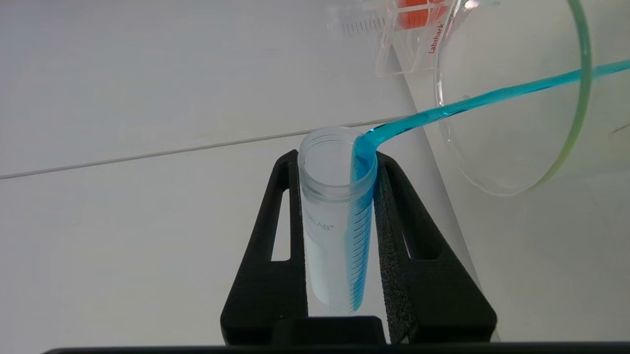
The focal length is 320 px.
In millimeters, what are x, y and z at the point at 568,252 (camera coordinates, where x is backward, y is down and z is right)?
(-232, 58, 189)

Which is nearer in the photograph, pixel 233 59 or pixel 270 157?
pixel 270 157

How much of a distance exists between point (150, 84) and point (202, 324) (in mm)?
345

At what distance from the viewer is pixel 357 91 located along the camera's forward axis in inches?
18.57

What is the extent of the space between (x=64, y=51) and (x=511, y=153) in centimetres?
61.9

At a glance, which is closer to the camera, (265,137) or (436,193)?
(436,193)

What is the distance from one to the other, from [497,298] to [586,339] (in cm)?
11.6

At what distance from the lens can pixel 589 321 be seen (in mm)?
223

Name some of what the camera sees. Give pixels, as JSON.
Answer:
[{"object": "tube", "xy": [334, 231]}]

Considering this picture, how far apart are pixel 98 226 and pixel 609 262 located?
491 millimetres

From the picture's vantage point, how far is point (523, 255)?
28.6 centimetres

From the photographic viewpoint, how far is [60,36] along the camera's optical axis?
495 millimetres

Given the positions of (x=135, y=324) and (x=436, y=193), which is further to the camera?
(x=436, y=193)

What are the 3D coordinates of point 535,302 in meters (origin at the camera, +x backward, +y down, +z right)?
(-0.279, 0.114, 0.199)

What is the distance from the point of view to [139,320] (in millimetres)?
348

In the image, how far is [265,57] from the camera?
49.6 cm

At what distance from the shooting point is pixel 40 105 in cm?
45.1

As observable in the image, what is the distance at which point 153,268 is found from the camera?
14.57 inches
